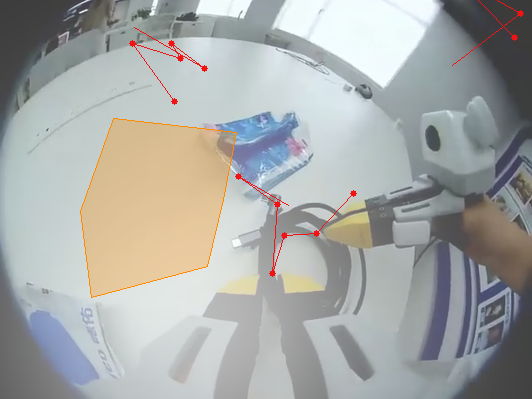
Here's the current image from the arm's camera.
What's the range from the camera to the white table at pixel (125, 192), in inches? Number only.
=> 4.7
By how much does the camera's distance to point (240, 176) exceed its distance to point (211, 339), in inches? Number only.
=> 4.6
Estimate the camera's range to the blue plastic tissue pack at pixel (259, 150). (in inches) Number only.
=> 7.5
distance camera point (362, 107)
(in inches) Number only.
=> 27.7
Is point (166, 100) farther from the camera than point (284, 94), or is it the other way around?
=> point (284, 94)
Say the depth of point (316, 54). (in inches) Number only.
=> 45.0
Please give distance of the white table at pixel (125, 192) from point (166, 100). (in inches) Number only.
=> 6.6
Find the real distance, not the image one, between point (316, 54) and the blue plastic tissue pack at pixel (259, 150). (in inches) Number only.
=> 63.6
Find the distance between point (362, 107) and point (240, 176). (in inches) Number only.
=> 33.2
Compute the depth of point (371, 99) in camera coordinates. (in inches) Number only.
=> 60.4
